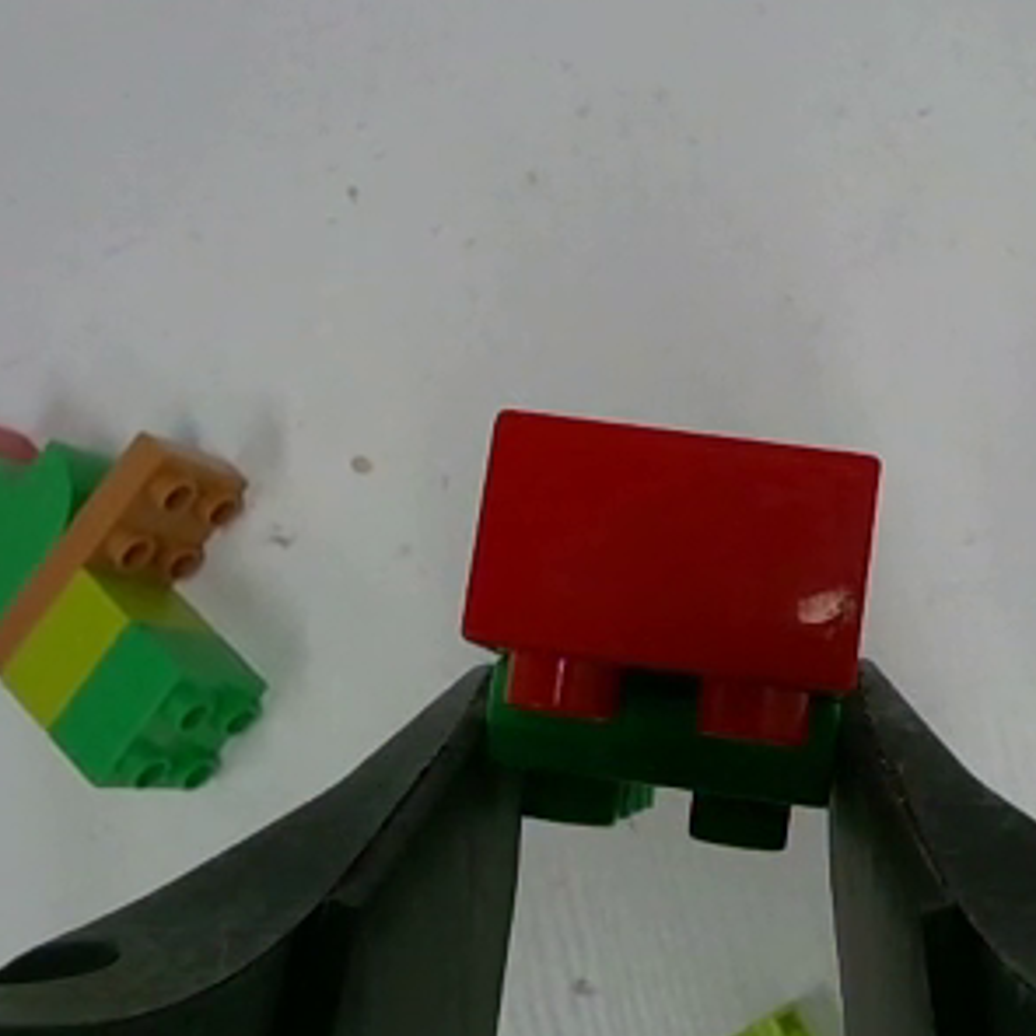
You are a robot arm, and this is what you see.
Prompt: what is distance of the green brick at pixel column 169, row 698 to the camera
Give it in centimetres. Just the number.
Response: 29.6

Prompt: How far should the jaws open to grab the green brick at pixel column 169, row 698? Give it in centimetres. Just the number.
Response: 4.0

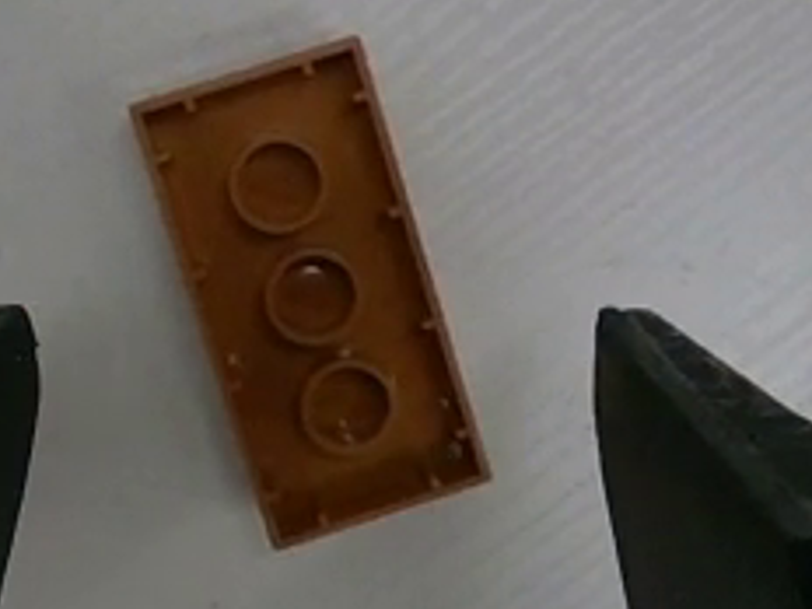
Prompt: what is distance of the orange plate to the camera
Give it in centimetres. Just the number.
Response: 18.2

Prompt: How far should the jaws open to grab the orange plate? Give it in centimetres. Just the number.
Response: 3.1

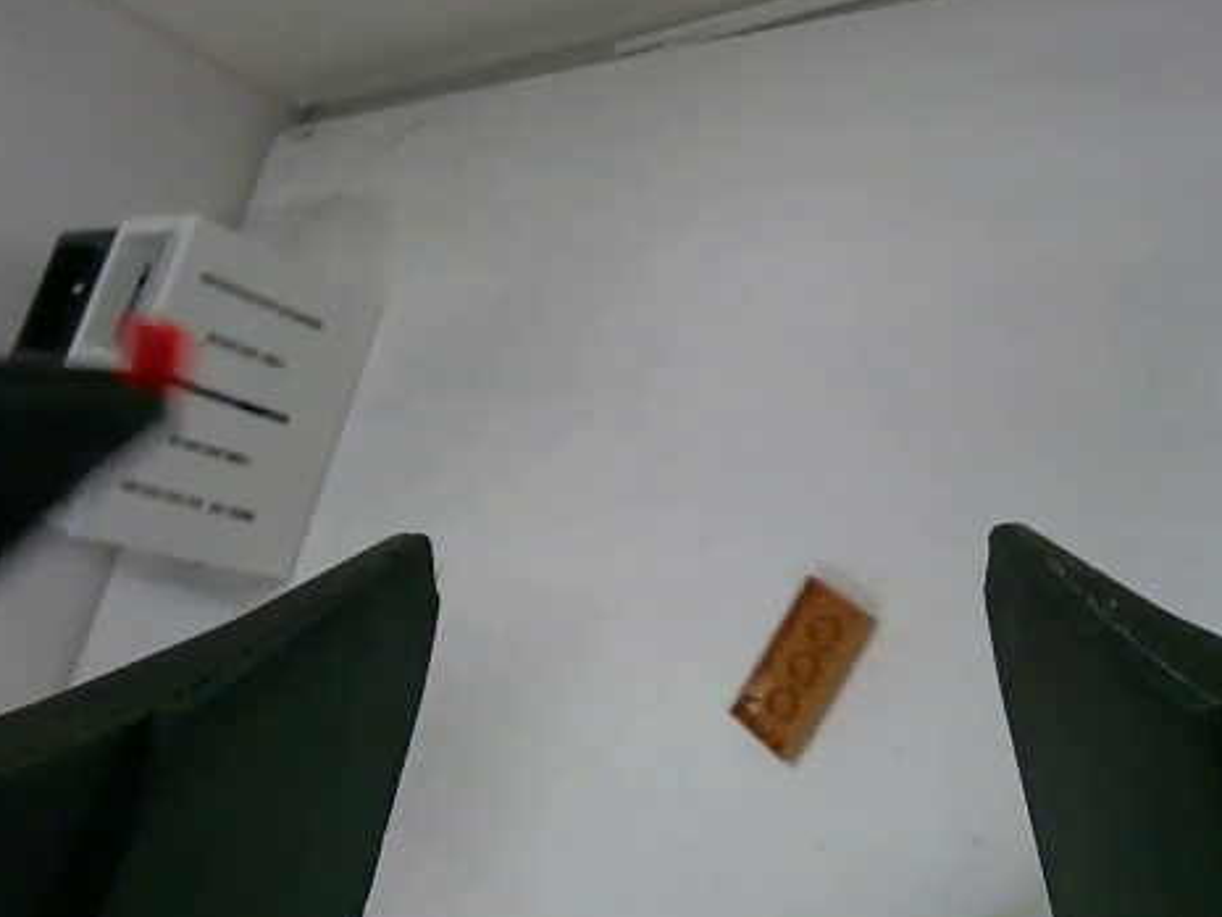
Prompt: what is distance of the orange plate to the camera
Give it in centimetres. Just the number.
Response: 40.2

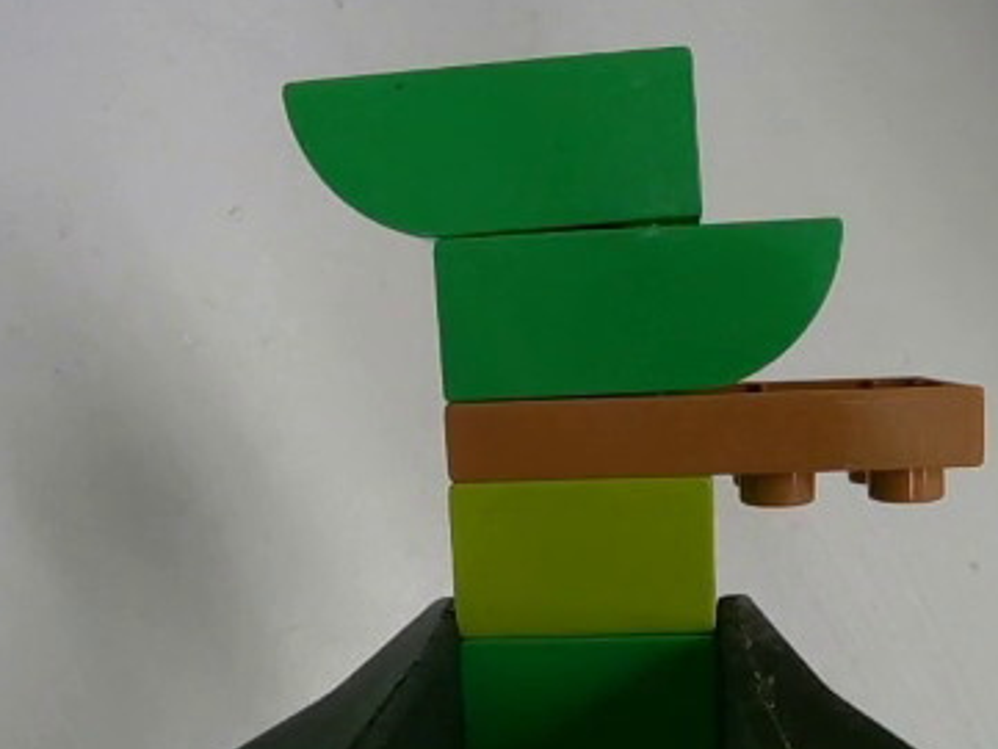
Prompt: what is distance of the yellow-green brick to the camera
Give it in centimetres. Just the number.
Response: 13.1

